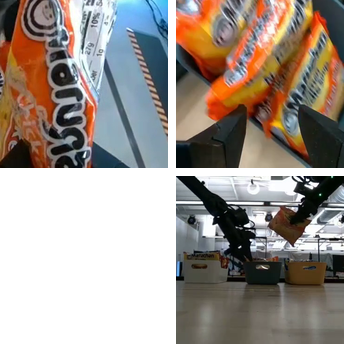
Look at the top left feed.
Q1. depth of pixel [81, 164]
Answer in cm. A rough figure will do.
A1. 7 centimetres

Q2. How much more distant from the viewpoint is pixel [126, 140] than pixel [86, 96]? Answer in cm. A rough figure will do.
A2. 175 centimetres

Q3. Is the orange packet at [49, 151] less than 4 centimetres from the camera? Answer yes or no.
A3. No

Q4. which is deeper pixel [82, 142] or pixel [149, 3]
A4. Pixel [149, 3]

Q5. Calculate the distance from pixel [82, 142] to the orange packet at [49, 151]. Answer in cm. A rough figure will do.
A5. 1 centimetre

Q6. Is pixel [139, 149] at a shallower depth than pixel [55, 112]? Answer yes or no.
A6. No

